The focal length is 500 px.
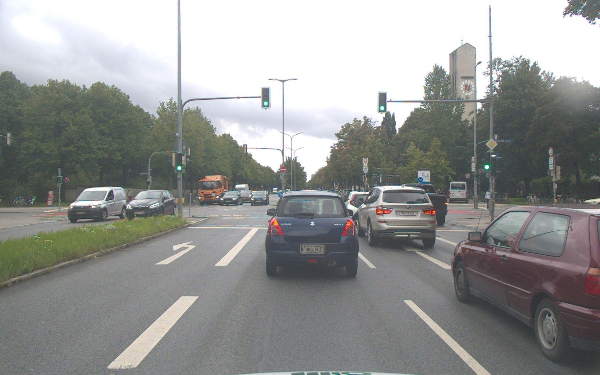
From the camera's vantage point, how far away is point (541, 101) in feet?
190

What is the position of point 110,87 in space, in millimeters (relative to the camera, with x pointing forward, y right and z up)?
(65922, -25436, 12007)

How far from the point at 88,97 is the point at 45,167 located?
11115mm

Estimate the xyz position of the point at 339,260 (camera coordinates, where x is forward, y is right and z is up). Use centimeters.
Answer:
(847, 58, -122)

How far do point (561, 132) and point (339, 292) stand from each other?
52.0 m

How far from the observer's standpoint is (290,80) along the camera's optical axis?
5344 cm

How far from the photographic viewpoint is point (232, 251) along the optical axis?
41.8ft

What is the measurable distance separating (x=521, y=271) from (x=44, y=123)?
2455 inches

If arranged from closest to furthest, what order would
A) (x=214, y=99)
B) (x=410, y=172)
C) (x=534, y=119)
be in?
(x=214, y=99), (x=534, y=119), (x=410, y=172)

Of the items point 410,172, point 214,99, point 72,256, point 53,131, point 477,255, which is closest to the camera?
point 477,255

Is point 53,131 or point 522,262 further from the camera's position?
point 53,131

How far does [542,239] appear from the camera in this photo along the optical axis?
5.49 m

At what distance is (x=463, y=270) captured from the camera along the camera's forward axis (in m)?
7.23

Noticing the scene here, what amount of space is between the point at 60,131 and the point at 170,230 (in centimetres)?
5153

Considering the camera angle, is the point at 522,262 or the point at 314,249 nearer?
the point at 522,262

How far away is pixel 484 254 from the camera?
248 inches

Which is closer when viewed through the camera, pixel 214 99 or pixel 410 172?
pixel 214 99

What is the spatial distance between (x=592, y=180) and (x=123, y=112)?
191ft

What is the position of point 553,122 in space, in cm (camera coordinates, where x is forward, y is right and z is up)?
(5288, 2606, 623)

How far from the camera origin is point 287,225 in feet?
27.9

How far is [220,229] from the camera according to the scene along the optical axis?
19418 mm

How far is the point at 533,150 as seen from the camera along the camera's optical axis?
56971mm

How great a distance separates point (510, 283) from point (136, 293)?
5091mm
